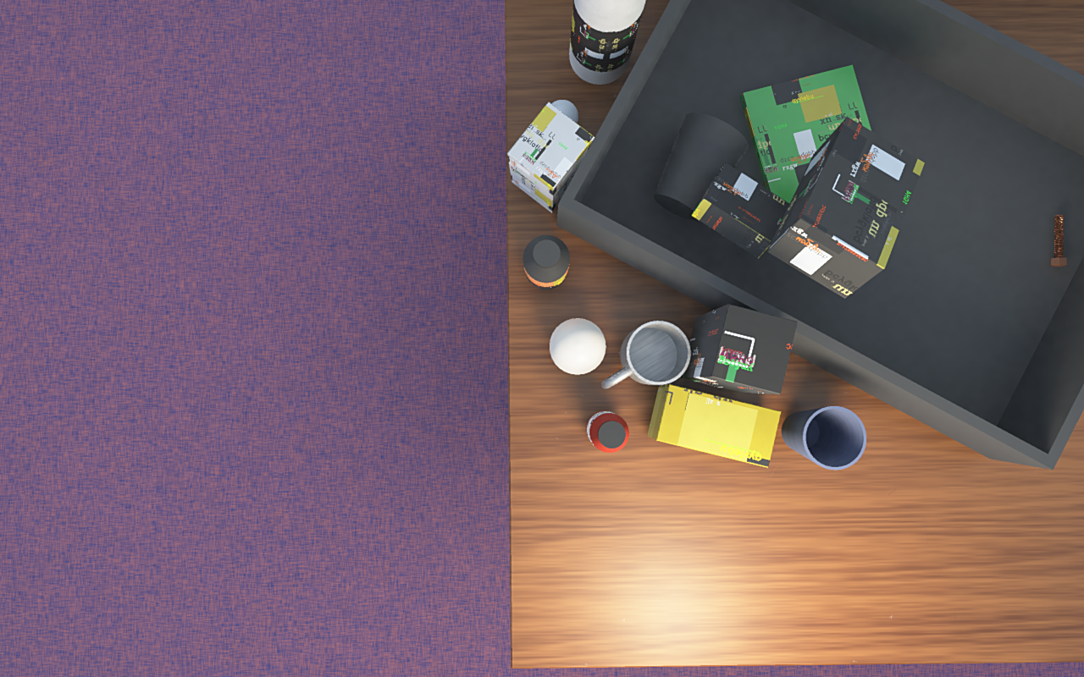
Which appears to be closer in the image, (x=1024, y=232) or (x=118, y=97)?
(x=1024, y=232)

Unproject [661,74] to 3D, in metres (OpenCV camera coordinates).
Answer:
(0.149, -0.329, 0.989)

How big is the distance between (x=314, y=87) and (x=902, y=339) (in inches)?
54.11

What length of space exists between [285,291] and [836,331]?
4.007 feet

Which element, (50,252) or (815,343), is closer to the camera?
(815,343)

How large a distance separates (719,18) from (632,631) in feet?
2.504

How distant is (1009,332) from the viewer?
3.187 ft

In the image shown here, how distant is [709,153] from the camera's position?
2.965ft

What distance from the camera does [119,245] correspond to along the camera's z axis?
1.766 m

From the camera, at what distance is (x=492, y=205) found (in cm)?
177.0

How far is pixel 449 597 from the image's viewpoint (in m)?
1.723

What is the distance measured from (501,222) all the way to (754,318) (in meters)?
1.041

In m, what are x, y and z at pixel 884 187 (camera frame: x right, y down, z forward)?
(0.354, -0.156, 0.821)

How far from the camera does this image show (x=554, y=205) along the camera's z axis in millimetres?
951

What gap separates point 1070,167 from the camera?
3.223ft

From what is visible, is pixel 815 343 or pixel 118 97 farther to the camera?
pixel 118 97

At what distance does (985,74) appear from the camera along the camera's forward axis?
93.2cm
